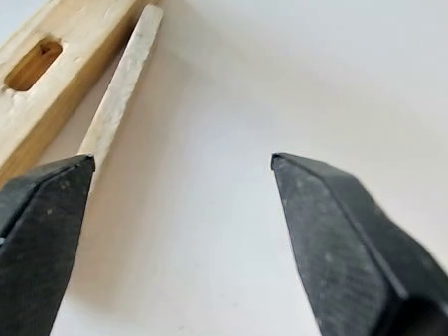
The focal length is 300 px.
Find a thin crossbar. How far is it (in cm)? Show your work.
Location: (118, 93)
Endpoints: (106, 91), (130, 101)
Size in pixels = sqrt((130 - 106)^2 + (101 - 91)^2) = 26 px
Actual size ≈ 1.1 cm
Depth = focal length * actual size / size in pixels = 300 * 1.1 / 26 = 12.7 cm
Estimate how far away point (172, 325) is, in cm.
11.9
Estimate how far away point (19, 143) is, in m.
0.103
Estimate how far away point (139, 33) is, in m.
0.142
